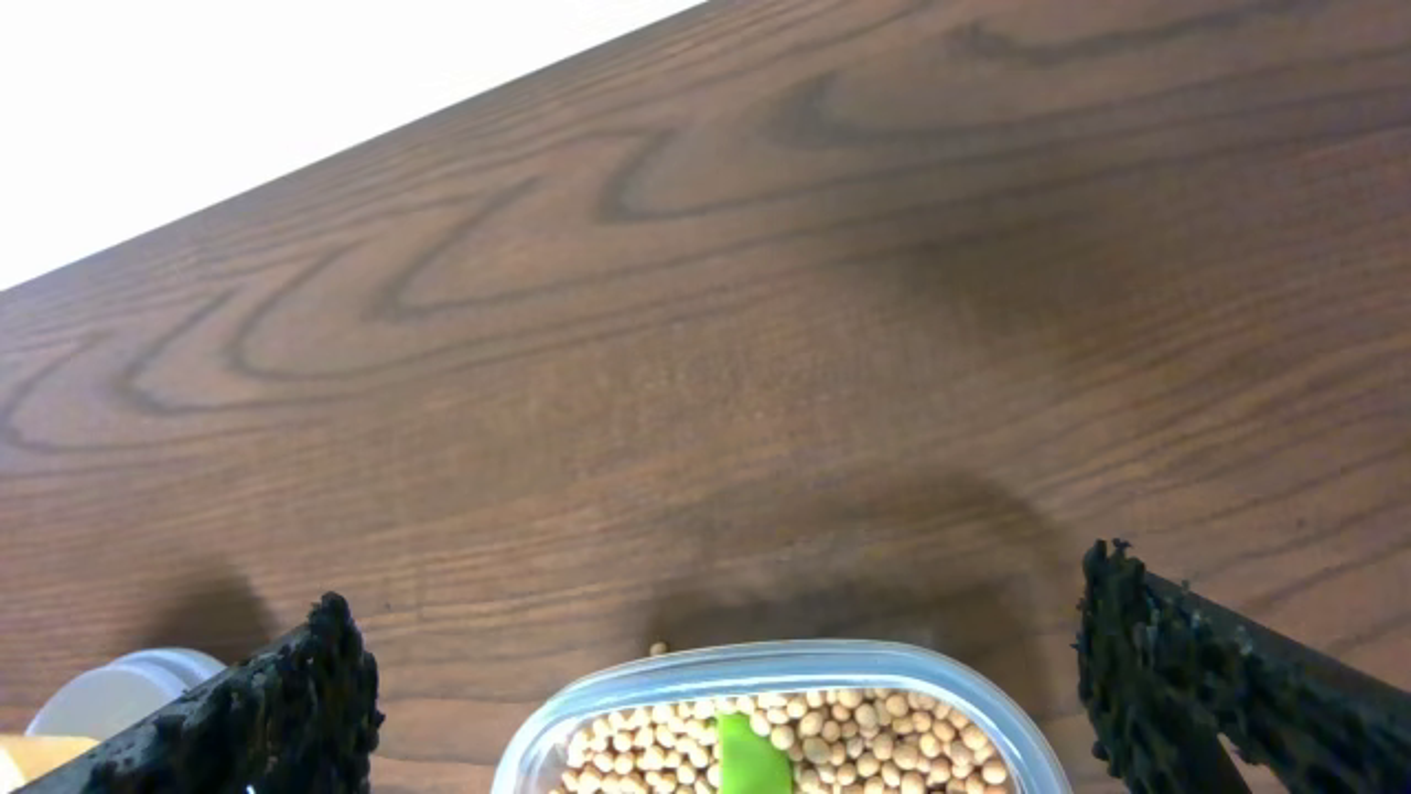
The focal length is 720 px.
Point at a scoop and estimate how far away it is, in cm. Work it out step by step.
Position in the image: (741, 753)
Opposite edges: (721, 756), (783, 752)
Span in pixels = sqrt((783 - 721)**2 + (756 - 752)**2) = 62 px
Real span ~ 1.9 cm
Depth = focal length * real span / span in pixels = 720 * 1.9 / 62 = 22.1 cm
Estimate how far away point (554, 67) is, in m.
0.370
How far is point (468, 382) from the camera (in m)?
0.341
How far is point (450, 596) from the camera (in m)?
0.317
